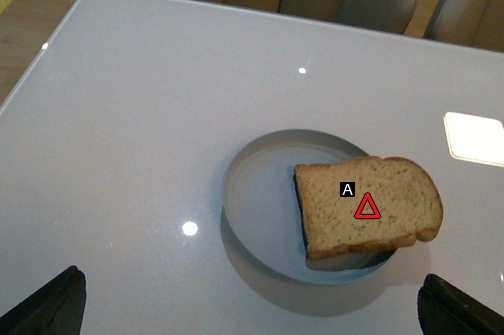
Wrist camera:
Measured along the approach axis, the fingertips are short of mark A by 29.1 centimetres.
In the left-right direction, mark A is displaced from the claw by 15.5 centimetres right.
